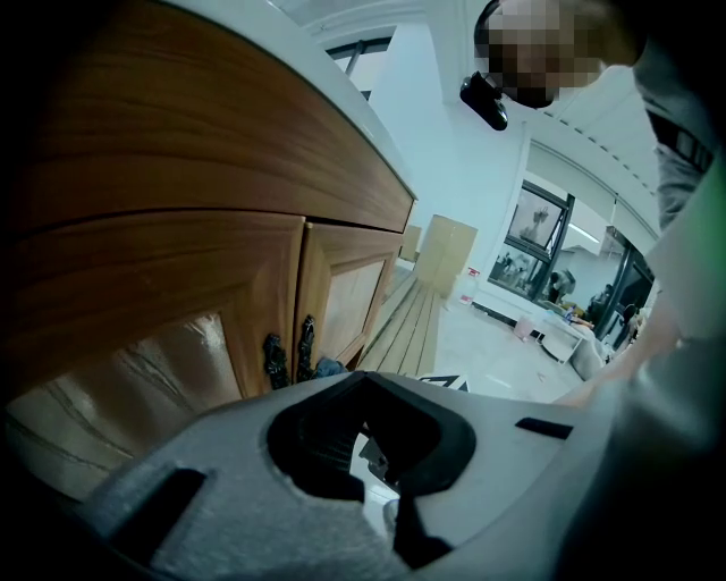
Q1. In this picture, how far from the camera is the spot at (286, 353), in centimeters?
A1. 13.9

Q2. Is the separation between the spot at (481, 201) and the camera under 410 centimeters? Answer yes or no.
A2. yes

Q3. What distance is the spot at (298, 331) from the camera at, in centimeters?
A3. 14.7

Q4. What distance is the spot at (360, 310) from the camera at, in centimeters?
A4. 30.3

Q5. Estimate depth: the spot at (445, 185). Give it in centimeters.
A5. 191.4

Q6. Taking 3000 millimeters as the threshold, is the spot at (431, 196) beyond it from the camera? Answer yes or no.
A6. no

